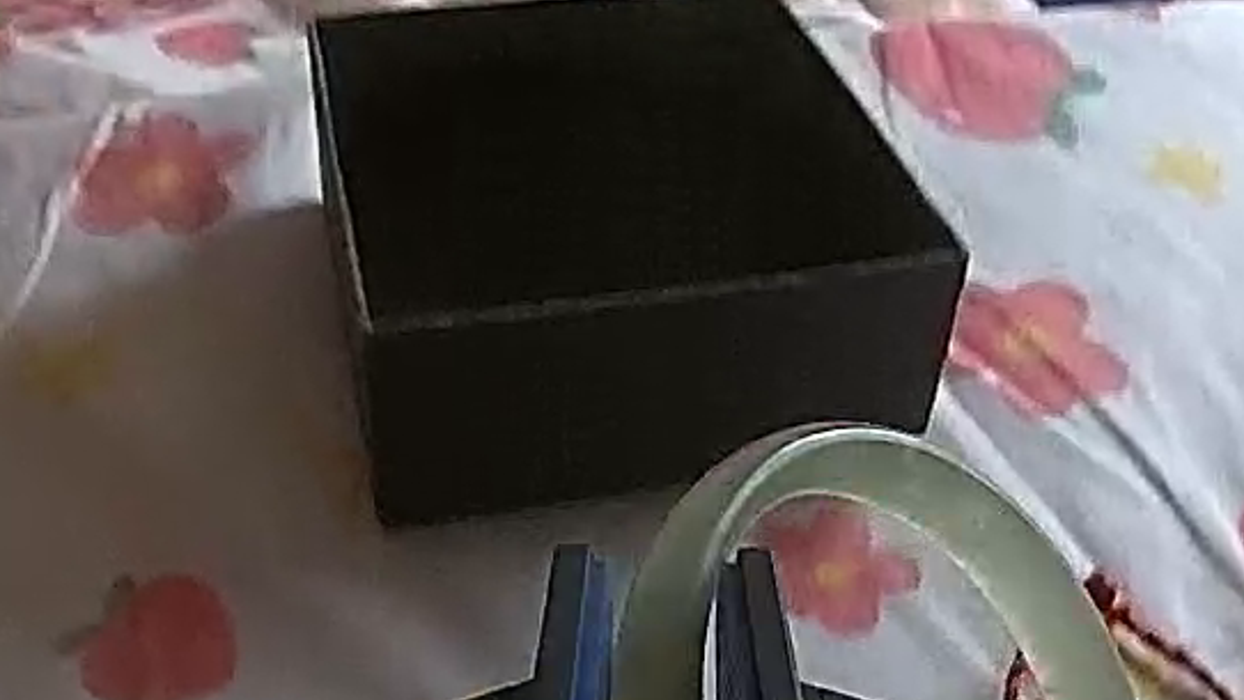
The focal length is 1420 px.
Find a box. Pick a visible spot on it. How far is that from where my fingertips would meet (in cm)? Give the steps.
Where the fingertips would meet: pixel (662, 607), depth ~ 13.1 cm
Box: pixel (623, 226), depth ~ 38.5 cm
Ahead = object depth - fingertip depth = 38.5 - 13.1 = 25.4 cm
Right of the fingertips ~ -1.1 cm
Down from the fingertips ~ -3.9 cm
Total distance = sqrt(ahead**2 + right**2 + down**2) = sqrt(25.4**2 + (-1.1)**2 + (-3.9)**2) = 25.7 cm
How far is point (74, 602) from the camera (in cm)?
27.2
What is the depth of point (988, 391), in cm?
34.8
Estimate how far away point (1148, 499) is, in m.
0.320
